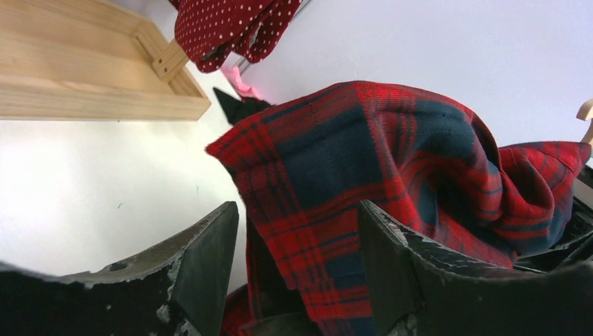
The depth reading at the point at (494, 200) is 20.3 centimetres.
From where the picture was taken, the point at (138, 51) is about 60.3 centimetres away.
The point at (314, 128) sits 13.7 centimetres from the camera.
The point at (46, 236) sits 28.4 centimetres from the camera.
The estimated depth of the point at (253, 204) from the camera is 15.8 centimetres.
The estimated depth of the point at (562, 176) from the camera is 23.9 centimetres.
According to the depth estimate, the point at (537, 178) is 22.0 centimetres from the camera.
